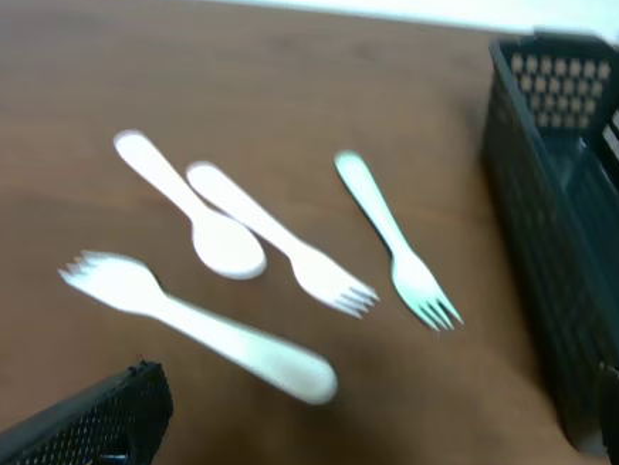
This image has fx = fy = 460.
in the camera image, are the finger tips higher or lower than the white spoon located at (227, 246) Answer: lower
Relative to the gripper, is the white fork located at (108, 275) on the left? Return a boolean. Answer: true
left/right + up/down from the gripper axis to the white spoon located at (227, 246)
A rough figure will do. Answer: 9 cm to the left; 6 cm down
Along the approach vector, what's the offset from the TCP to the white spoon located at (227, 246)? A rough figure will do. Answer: 17 cm
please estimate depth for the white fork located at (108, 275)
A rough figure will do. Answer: 26 cm
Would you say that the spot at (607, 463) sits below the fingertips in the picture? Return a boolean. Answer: true
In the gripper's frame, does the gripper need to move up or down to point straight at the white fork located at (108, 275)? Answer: down
